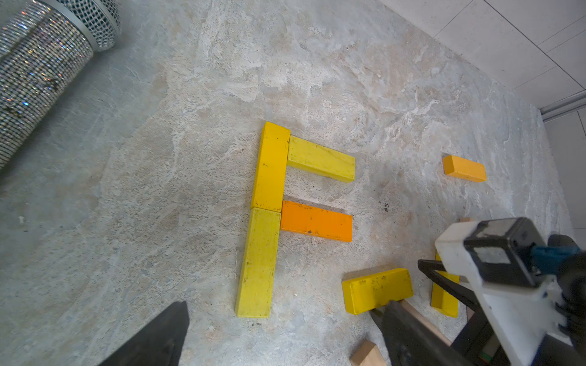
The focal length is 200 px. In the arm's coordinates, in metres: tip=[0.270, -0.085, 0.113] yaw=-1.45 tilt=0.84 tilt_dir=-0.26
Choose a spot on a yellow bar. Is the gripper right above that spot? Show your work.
Yellow bar: at (259, 261)
Where the gripper would land: (245, 286)
Gap right in the image ≈ 0.012 m
Gap up in the image ≈ 0.019 m
Image right, in the arm's axes = (cos(yaw), sin(yaw)) = (cos(-1.45), sin(-1.45)) = (0.121, -0.993)
Image up, in the arm's axes = (-sin(yaw), cos(yaw)) = (0.993, 0.121)
Move = gap right · image right + gap up · image up = 0.012 · (0.121, -0.993) + 0.019 · (0.993, 0.121) = (0.020, -0.010) m
Target = tip + move = (0.270, -0.085) + (0.020, -0.010) = (0.290, -0.095) m
Length of the move = √(0.020² + (-0.010)²) = 0.022 m
Lined up (within 0.02 m)? 0.022 ≥ 0.02, so no
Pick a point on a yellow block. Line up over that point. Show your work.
Yellow block: at (312, 158)
Where the gripper would land: (245, 286)
Gap right in the image ≈ 0.067 m
Gap up in the image ≈ 0.120 m
Image right, in the arm's axes = (cos(yaw), sin(yaw)) = (cos(-1.45), sin(-1.45)) = (0.121, -0.993)
Image up, in the arm's axes = (-sin(yaw), cos(yaw)) = (0.993, 0.121)
Move = gap right · image right + gap up · image up = 0.067 · (0.121, -0.993) + 0.120 · (0.993, 0.121) = (0.127, -0.052) m
Target = tip + move = (0.270, -0.085) + (0.127, -0.052) = (0.397, -0.137) m
Length of the move = √(0.127² + (-0.052)²) = 0.137 m
Lined up before moving (within 0.02 m)? 0.137 ≥ 0.02, so no
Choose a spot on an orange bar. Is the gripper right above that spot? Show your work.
Orange bar: at (308, 220)
Where the gripper would land: (245, 286)
Gap right in the image ≈ 0.061 m
Gap up in the image ≈ 0.055 m
Image right, in the arm's axes = (cos(yaw), sin(yaw)) = (cos(-1.45), sin(-1.45)) = (0.121, -0.993)
Image up, in the arm's axes = (-sin(yaw), cos(yaw)) = (0.993, 0.121)
Move = gap right · image right + gap up · image up = 0.061 · (0.121, -0.993) + 0.055 · (0.993, 0.121) = (0.062, -0.054) m
Target = tip + move = (0.270, -0.085) + (0.062, -0.054) = (0.332, -0.139) m
Length of the move = √(0.062² + (-0.054)²) = 0.082 m
Lined up (within 0.02 m)? 0.082 ≥ 0.02, so no
